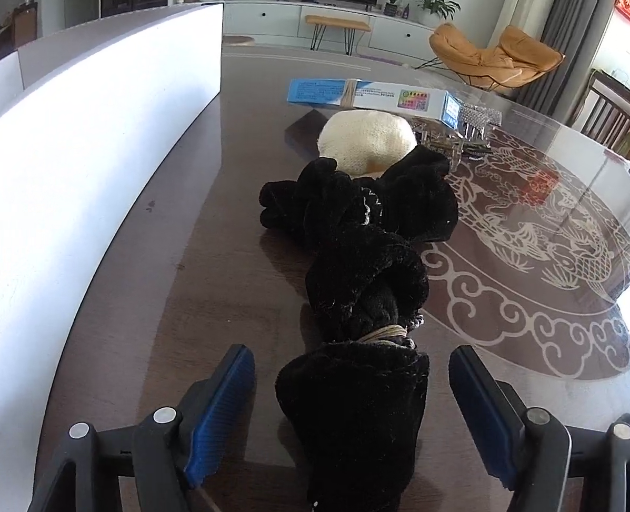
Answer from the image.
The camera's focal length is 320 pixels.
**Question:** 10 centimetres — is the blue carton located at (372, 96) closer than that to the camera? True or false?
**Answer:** false

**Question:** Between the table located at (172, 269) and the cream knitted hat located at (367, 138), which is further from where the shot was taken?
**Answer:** the cream knitted hat

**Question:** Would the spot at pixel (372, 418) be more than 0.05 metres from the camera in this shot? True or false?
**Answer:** true

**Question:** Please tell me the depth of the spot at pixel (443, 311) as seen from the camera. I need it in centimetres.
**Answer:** 15.1 centimetres

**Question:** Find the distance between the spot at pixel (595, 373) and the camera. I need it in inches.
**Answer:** 5.1 inches

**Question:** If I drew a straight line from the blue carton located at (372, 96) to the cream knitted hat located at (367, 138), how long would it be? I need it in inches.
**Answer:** 1.8 inches

